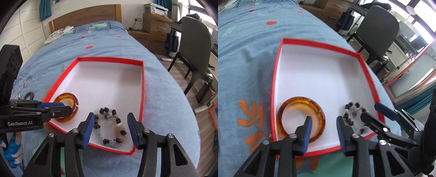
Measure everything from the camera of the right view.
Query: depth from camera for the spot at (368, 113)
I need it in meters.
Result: It's roughly 0.129 m from the lens.
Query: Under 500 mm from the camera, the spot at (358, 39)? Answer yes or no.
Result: no
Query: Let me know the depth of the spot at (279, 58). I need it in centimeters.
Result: 15.1 cm from the camera.
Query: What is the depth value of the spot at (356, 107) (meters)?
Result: About 0.186 m.
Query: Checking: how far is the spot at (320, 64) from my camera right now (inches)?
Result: The spot at (320, 64) sits about 8.2 in away.
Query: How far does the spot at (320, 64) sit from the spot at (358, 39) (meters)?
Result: The distance is about 0.859 m.
